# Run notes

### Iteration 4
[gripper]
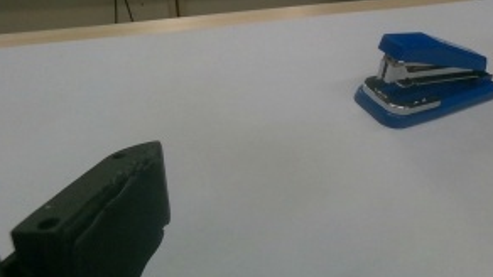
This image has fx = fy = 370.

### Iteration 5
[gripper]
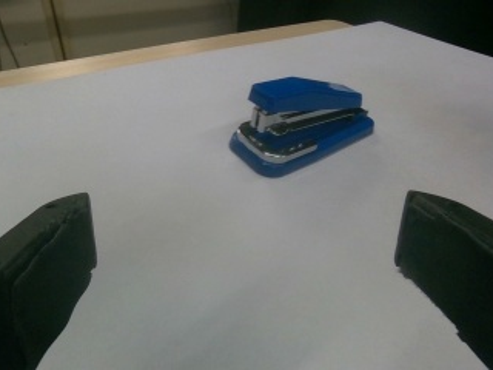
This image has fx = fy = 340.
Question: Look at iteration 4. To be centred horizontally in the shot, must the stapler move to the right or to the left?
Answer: left

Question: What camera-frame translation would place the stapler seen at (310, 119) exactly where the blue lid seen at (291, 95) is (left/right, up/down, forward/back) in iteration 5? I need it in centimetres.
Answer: left by 2.3 / up by 1.1 / back by 3.4

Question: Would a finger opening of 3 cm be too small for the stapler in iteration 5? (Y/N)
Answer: Y.

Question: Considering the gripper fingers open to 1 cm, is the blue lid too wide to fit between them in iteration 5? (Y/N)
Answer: Y.

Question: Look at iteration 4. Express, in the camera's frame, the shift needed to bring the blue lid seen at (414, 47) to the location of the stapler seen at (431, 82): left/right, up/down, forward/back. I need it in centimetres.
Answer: right by 2.2 / down by 2.1 / forward by 2.8

